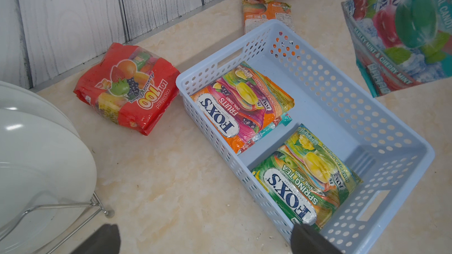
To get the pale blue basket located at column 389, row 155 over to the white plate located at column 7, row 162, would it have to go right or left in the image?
left
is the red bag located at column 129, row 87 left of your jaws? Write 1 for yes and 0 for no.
1
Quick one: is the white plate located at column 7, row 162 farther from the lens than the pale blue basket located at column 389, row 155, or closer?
closer
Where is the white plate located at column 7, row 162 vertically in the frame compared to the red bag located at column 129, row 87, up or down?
down
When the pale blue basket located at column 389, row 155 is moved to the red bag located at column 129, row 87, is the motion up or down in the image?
up
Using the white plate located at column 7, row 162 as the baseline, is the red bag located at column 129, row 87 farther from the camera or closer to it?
farther
